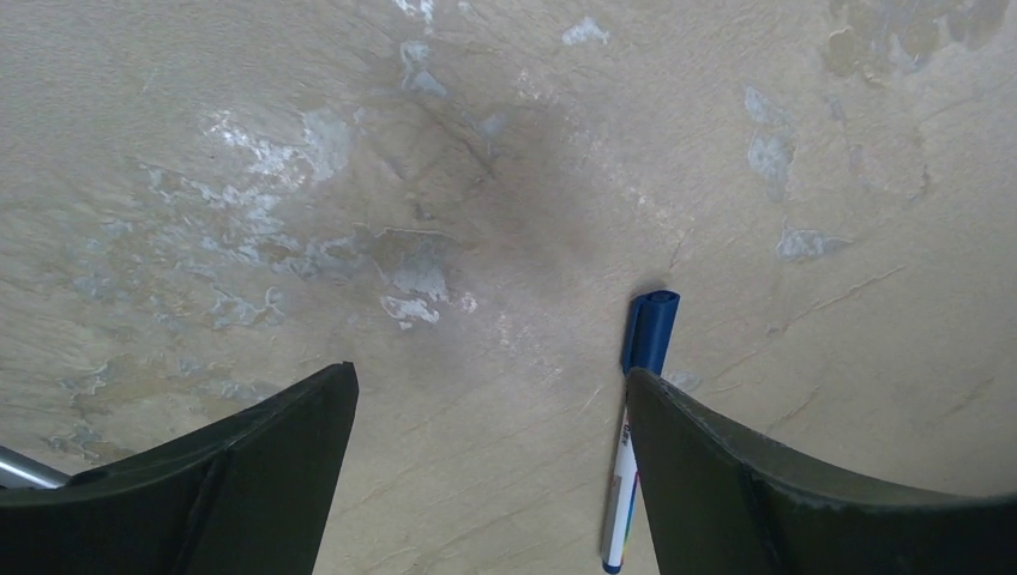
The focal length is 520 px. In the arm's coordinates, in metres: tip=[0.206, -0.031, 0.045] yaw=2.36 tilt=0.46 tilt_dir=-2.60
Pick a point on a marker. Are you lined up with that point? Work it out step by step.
Marker: at (649, 332)
Where the gripper would land: (480, 320)
Error right in the image ≈ 0.059 m
Error up in the image ≈ -0.003 m
Image right, in the arm's axes = (cos(yaw), sin(yaw)) = (cos(2.36), sin(2.36)) = (-0.710, 0.704)
Image up, in the arm's axes = (-sin(yaw), cos(yaw)) = (-0.704, -0.710)
Move = error right * image right + error up * image up = 0.059 * (-0.710, 0.704) + (-0.003) * (-0.704, -0.710) = (-0.040, 0.044) m
Goal = tip + move = (0.206, -0.031) + (-0.040, 0.044) = (0.166, 0.013) m
Distance to move = sqrt((-0.040)^2 + 0.044^2) = 0.059 m
Lined up (within 0.02 m)? 0.059 >= 0.02, so no
